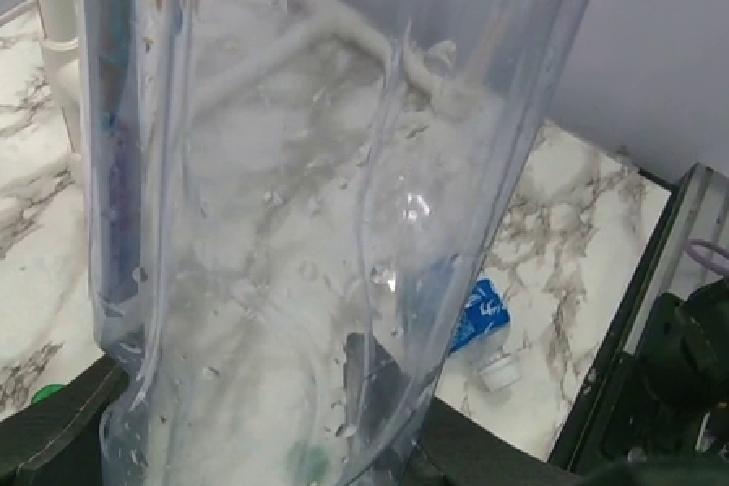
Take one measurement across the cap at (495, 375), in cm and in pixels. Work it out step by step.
True size ≈ 3.3 cm
Edge pixels: (482, 383), (516, 363)
Size in the image = √((516 − 482)² + (383 − 363)²) = 39 px
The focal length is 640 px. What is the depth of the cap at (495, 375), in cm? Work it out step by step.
Depth = focal length × true size / size in the image = 640 × 3.3 / 39 = 54.2 cm
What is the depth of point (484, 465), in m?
0.08
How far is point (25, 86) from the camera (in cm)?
66.2
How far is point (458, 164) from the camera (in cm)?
8.0
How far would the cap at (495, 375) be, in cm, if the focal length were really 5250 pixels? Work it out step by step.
Depth = focal length × true size / size in the image = 5250 × 3.3 / 39 = 444.2 cm
